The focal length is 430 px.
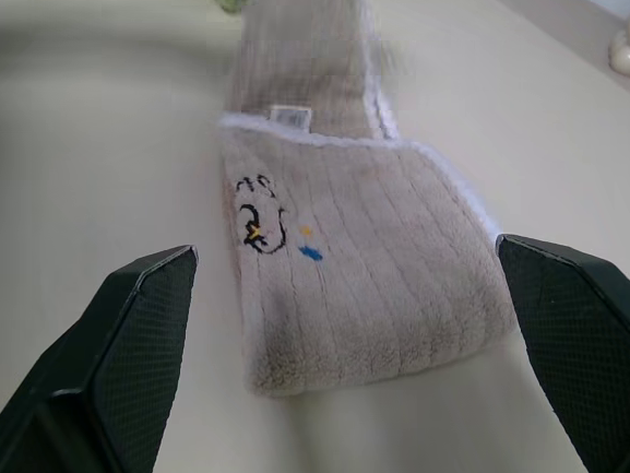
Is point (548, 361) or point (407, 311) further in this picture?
point (407, 311)

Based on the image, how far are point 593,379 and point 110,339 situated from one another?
7.6 cm

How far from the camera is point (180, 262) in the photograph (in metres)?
0.091

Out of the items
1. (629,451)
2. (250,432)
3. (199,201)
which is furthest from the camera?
(199,201)

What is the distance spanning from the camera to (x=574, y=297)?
0.075 meters

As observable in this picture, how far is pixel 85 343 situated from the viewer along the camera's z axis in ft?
0.200

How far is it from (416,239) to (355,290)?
0.042m

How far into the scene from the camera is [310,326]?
158mm

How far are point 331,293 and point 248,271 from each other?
3.3 centimetres

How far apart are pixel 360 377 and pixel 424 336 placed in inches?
1.14

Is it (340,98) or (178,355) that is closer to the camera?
(178,355)

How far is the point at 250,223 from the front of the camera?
18.2 centimetres

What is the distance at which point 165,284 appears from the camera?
8.2 centimetres

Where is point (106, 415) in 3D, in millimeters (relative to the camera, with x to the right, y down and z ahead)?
(-29, 25, 60)

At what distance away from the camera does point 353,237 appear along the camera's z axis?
0.189 metres

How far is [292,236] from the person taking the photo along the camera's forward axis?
0.184 metres

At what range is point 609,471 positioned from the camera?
0.219ft

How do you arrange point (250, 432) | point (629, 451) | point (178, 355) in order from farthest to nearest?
point (250, 432), point (178, 355), point (629, 451)

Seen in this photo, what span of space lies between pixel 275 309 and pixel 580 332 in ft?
0.346

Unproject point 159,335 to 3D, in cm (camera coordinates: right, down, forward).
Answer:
(-2.9, 1.8, 7.9)

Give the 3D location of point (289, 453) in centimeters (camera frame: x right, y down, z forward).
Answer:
(-0.8, 7.2, 14.2)

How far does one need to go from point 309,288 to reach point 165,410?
91 mm

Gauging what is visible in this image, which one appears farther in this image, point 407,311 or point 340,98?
point 340,98
